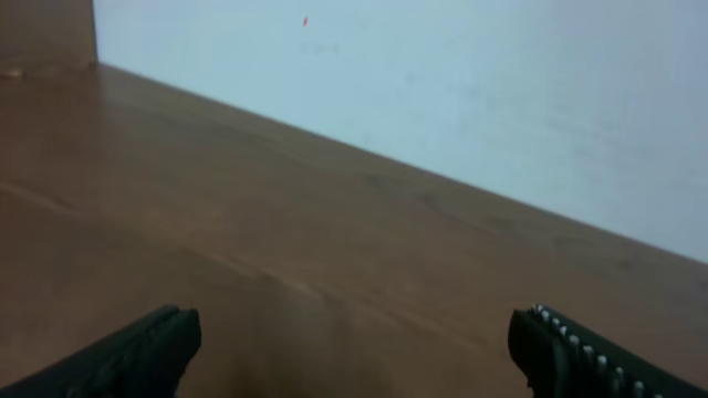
Relative to the camera, the surface at (543, 149) sits at a depth of five hundred seventy-two millimetres.
The depth of the surface at (280, 268) minus the depth of the surface at (237, 335) comes out to sixty-nine millimetres.
The distance from the camera to the surface at (134, 230) is three hundred twenty-three millimetres.
Ranking the surface at (263, 341) and the surface at (667, 309) by depth, the farther comes out as the surface at (667, 309).
The photo places the surface at (417, 255) at a depth of four hundred eight millimetres.
